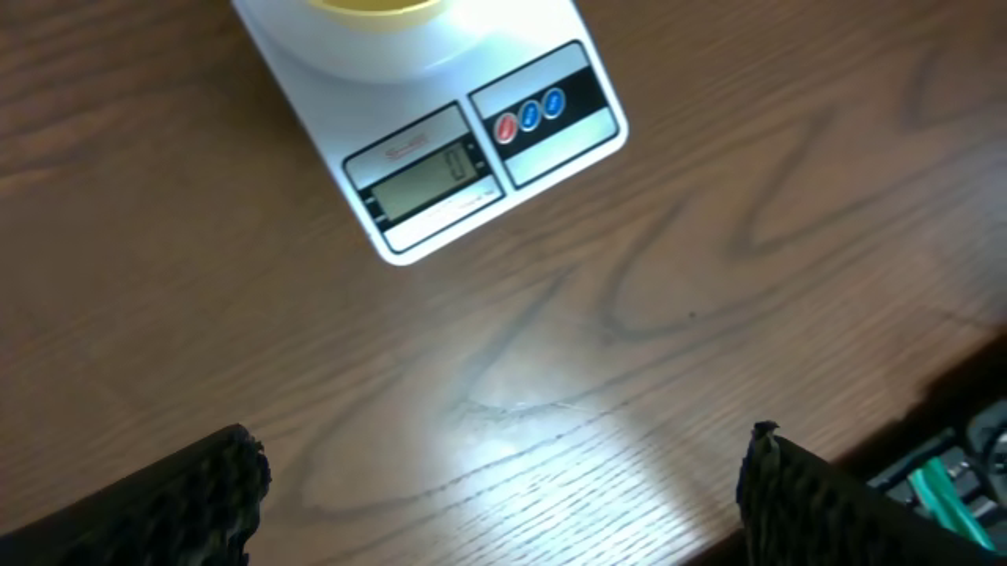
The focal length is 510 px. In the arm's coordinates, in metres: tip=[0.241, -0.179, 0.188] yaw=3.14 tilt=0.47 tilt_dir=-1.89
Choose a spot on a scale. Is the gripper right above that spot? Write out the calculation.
Scale: at (449, 142)
Where the gripper would land: (451, 337)
Error right in the picture ≈ -0.003 m
Error up in the picture ≈ 0.104 m
Picture right, in the arm's axes = (cos(yaw), sin(yaw)) = (cos(3.14), sin(3.14)) = (-1.000, 0.002)
Picture up, in the arm's axes = (-sin(yaw), cos(yaw)) = (-0.002, -1.000)
Move = error right * picture right + error up * picture up = -0.003 * (-1.000, 0.002) + 0.104 * (-0.002, -1.000) = (0.003, -0.104) m
Goal = tip + move = (0.241, -0.179) + (0.003, -0.104) = (0.244, -0.283) m
Distance to move = sqrt(0.003^2 + (-0.104)^2) = 0.104 m
Lined up (within 0.02 m)? 0.104 >= 0.02, so no
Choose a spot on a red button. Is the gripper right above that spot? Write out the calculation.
Red button: at (505, 128)
Where the gripper would land: (451, 337)
Error right in the picture ≈ 0.026 m
Error up in the picture ≈ 0.113 m
Picture right, in the arm's axes = (cos(yaw), sin(yaw)) = (cos(3.14), sin(3.14)) = (-1.000, 0.002)
Picture up, in the arm's axes = (-sin(yaw), cos(yaw)) = (-0.002, -1.000)
Move = error right * picture right + error up * picture up = 0.026 * (-1.000, 0.002) + 0.113 * (-0.002, -1.000) = (-0.026, -0.113) m
Goal = tip + move = (0.241, -0.179) + (-0.026, -0.113) = (0.215, -0.292) m
Distance to move = sqrt((-0.026)^2 + (-0.113)^2) = 0.116 m
Lined up (within 0.02 m)? 0.116 >= 0.02, so no
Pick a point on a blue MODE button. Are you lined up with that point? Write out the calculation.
Blue MODE button: at (554, 101)
Where the gripper would land: (451, 337)
Error right in the picture ≈ 0.052 m
Error up in the picture ≈ 0.128 m
Picture right, in the arm's axes = (cos(yaw), sin(yaw)) = (cos(3.14), sin(3.14)) = (-1.000, 0.002)
Picture up, in the arm's axes = (-sin(yaw), cos(yaw)) = (-0.002, -1.000)
Move = error right * picture right + error up * picture up = 0.052 * (-1.000, 0.002) + 0.128 * (-0.002, -1.000) = (-0.052, -0.128) m
Goal = tip + move = (0.241, -0.179) + (-0.052, -0.128) = (0.189, -0.307) m
Distance to move = sqrt((-0.052)^2 + (-0.128)^2) = 0.138 m
Lined up (within 0.02 m)? 0.138 >= 0.02, so no
